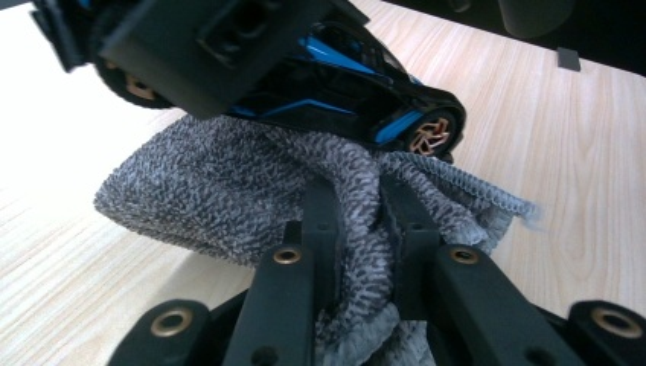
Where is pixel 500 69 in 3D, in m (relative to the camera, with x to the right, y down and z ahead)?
(0.176, -0.113, 0.326)

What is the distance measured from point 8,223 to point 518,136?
33.5 cm

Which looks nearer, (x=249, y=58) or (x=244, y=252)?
(x=249, y=58)

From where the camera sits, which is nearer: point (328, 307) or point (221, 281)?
point (328, 307)

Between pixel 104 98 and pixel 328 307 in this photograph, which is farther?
pixel 104 98

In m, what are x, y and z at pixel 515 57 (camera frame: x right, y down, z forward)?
(0.204, -0.133, 0.347)

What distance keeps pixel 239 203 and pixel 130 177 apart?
34 mm

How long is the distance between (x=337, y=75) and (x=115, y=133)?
7.65 inches

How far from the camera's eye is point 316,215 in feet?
0.259

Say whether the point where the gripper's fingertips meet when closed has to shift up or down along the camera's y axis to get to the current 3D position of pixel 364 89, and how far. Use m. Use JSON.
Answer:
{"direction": "up", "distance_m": 0.036}

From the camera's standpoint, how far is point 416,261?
7.4 cm

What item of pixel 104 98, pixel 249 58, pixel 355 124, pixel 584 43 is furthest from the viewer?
pixel 584 43

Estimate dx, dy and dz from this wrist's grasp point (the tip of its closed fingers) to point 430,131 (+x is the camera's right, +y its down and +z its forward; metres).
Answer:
(0.028, -0.025, 0.003)

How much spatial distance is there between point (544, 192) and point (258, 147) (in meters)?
0.203

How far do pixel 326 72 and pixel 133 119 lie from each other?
19.6 centimetres

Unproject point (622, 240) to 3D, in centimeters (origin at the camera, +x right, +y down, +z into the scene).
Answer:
(18.1, 3.4, 19.8)

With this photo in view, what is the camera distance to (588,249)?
19.2 centimetres

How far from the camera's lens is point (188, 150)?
104 mm

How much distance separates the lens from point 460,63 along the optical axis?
0.327 metres

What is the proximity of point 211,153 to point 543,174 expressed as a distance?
22.8 centimetres

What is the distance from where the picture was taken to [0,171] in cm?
19.5

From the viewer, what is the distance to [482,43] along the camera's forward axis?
0.362 meters

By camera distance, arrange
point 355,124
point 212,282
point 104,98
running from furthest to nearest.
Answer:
1. point 104,98
2. point 212,282
3. point 355,124

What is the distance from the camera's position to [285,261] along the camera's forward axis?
0.220 feet

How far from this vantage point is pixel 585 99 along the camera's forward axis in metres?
0.302

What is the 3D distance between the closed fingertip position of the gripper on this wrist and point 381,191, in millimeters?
23

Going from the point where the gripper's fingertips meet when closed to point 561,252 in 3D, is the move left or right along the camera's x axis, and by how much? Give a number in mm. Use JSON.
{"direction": "right", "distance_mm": 128}
